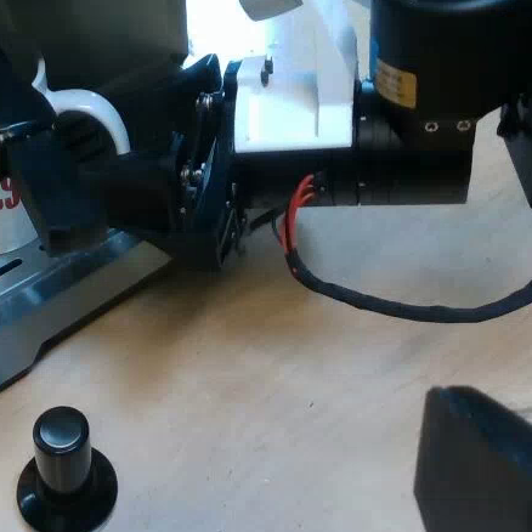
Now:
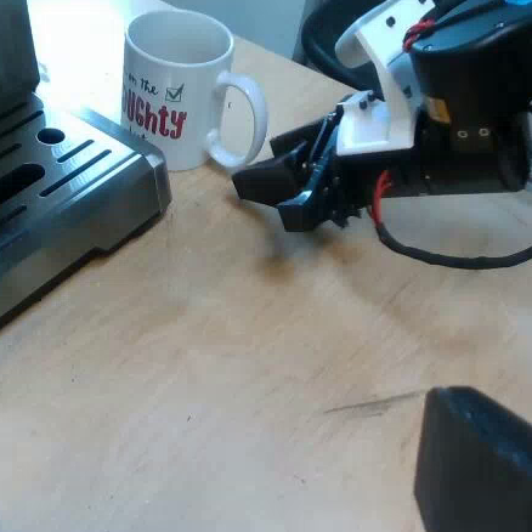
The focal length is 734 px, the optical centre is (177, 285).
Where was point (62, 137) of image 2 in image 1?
hidden
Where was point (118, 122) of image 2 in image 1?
hidden
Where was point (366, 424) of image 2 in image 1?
hidden
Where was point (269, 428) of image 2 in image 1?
[395, 428]
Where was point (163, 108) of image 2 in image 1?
hidden
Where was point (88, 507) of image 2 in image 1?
[204, 482]
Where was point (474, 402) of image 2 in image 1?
on the gripper
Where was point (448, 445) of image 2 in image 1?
on the gripper
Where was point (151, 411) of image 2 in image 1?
[273, 396]
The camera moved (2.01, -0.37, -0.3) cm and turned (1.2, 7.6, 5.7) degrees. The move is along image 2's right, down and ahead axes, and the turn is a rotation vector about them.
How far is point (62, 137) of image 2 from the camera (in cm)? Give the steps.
Same point in image 1: hidden, so can't triangulate
Depth ≈ 50.3 cm
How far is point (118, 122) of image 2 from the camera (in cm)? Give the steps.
Same point in image 1: hidden, so can't triangulate
Depth ≈ 61.3 cm
